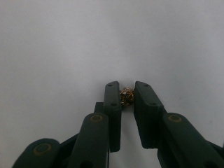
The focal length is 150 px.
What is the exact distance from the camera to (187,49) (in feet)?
0.367

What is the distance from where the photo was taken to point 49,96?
110 mm

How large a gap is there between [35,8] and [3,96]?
0.066m

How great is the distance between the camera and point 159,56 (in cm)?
11.1

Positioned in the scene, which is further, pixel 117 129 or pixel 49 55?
pixel 49 55

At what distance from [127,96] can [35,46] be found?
0.074 meters

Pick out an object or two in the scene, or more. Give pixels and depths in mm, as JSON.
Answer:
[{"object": "small gold bead", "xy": [127, 96], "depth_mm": 94}]

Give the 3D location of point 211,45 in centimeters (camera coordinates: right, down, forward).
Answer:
(7.4, -2.8, 11.2)

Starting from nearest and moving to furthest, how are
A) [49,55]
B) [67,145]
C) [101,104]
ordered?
[67,145] → [101,104] → [49,55]

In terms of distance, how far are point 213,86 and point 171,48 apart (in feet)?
0.142

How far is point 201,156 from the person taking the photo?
47 millimetres

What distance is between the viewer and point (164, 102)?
11.4cm

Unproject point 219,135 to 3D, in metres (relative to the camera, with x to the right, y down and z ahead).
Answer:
(0.083, 0.040, 0.118)

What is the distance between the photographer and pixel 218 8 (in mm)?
111

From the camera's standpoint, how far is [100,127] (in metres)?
0.061

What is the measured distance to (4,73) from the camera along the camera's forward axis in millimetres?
107

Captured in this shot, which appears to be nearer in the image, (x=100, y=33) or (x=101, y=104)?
(x=101, y=104)

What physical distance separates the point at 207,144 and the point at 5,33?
5.23 inches
